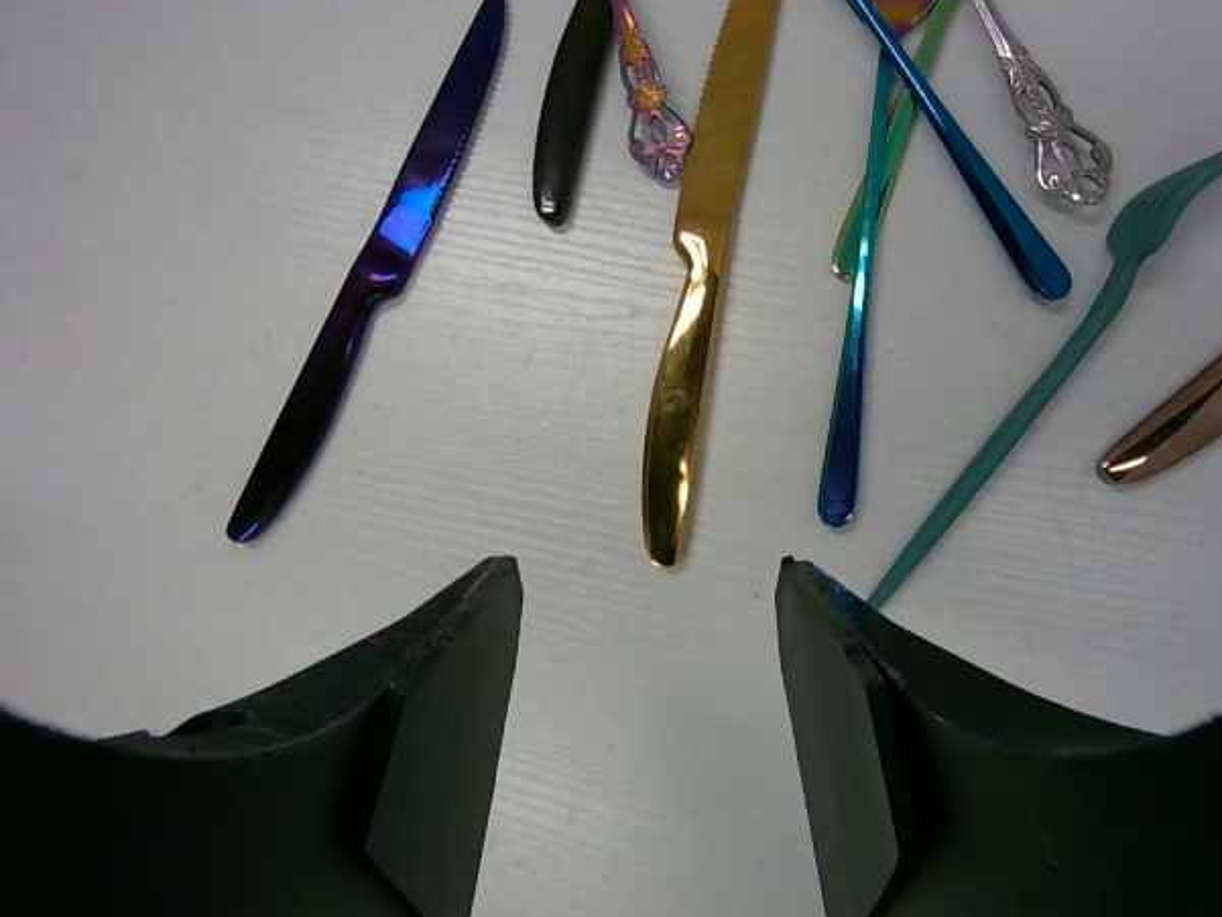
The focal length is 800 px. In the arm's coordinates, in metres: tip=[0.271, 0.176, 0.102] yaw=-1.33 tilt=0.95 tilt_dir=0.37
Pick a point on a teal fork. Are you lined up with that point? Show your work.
Teal fork: at (1145, 224)
Spot straight below the gripper: (706, 558)
Error right in the image ≈ 0.128 m
Error up in the image ≈ 0.095 m
Image right, in the arm's axes = (cos(yaw), sin(yaw)) = (cos(-1.33), sin(-1.33)) = (0.238, -0.971)
Image up, in the arm's axes = (-sin(yaw), cos(yaw)) = (0.971, 0.238)
Move = error right × image right + error up × image up = 0.128 × (0.238, -0.971) + 0.095 × (0.971, 0.238) = (0.123, -0.102) m
Goal = tip + move = (0.271, 0.176) + (0.123, -0.102) = (0.394, 0.074) m
Length of the move = √(0.123² + (-0.102)²) = 0.160 m
Lined up (within 0.02 m)? 0.160 ≥ 0.02, so no
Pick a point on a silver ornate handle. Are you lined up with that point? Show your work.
Silver ornate handle: at (1072, 161)
Spot straight below the gripper: (706, 558)
Error right in the image ≈ 0.110 m
Error up in the image ≈ 0.117 m
Image right, in the arm's axes = (cos(yaw), sin(yaw)) = (cos(-1.33), sin(-1.33)) = (0.238, -0.971)
Image up, in the arm's axes = (-sin(yaw), cos(yaw)) = (0.971, 0.238)
Move = error right × image right + error up × image up = 0.110 × (0.238, -0.971) + 0.117 × (0.971, 0.238) = (0.140, -0.079) m
Goal = tip + move = (0.271, 0.176) + (0.140, -0.079) = (0.411, 0.097) m
Length of the move = √(0.140² + (-0.079)²) = 0.161 m
Lined up (within 0.02 m)? 0.161 ≥ 0.02, so no
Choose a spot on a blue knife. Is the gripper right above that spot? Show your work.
Blue knife: at (387, 263)
Spot straight below the gripper: (706, 558)
Error right in the image ≈ -0.107 m
Error up in the image ≈ 0.099 m
Image right, in the arm's axes = (cos(yaw), sin(yaw)) = (cos(-1.33), sin(-1.33)) = (0.238, -0.971)
Image up, in the arm's axes = (-sin(yaw), cos(yaw)) = (0.971, 0.238)
Move = error right × image right + error up × image up = -0.107 × (0.238, -0.971) + 0.099 × (0.971, 0.238) = (0.071, 0.127) m
Goal = tip + move = (0.271, 0.176) + (0.071, 0.127) = (0.342, 0.303) m
Length of the move = √(0.071² + 0.127²) = 0.145 m
Lined up (within 0.02 m)? 0.145 ≥ 0.02, so no
